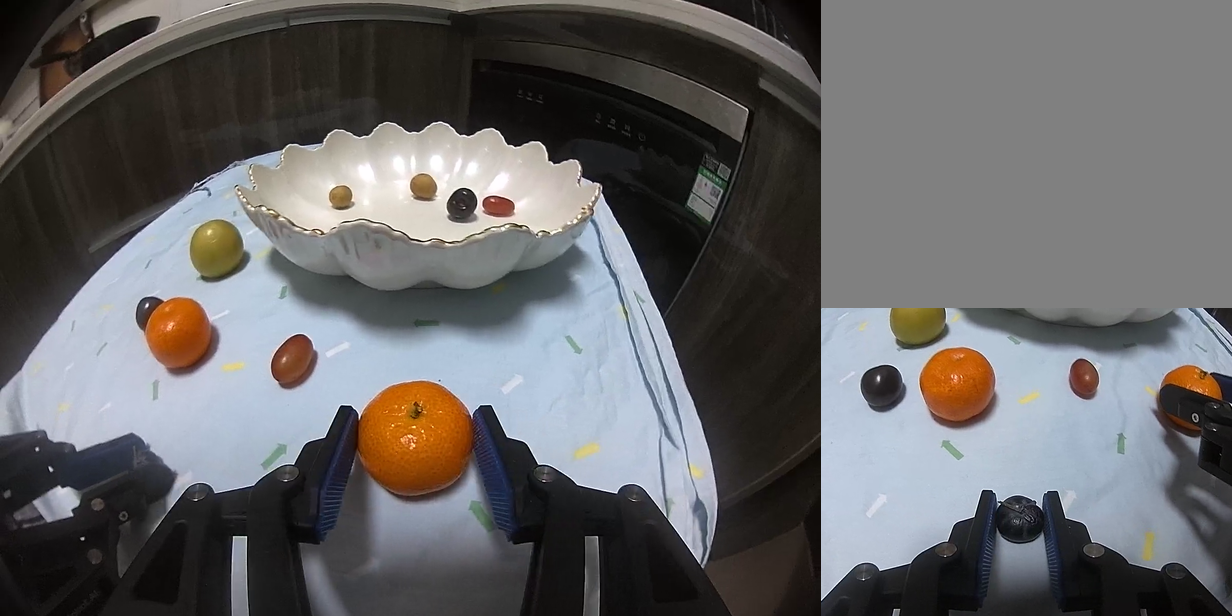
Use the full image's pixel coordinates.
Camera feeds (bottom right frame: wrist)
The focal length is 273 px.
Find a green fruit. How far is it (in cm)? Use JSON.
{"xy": [918, 316], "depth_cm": 18.7}
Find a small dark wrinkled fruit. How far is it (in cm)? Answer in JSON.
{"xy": [1020, 524], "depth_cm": 11.1}
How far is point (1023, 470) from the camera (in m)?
0.14
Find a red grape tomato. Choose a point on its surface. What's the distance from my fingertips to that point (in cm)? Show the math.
Where the fingertips would meet: pixel (1017, 500), depth ≈ 13.1 cm
Red grape tomato: pixel (1084, 378), depth ≈ 17.2 cm
Ahead = object depth - fingertip depth = 17.2 - 13.1 = 4.1 cm
Right of the fingertips ≈ 4.3 cm
Down from the fingertips ≈ -6.8 cm
Total distance = √(ahead² + right² + down²) = √(4.1² + 4.3² + (-6.8)²) = 9.0 cm
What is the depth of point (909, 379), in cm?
18.3
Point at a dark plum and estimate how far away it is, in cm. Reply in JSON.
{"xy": [881, 386], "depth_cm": 15.4}
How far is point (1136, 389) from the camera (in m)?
0.19
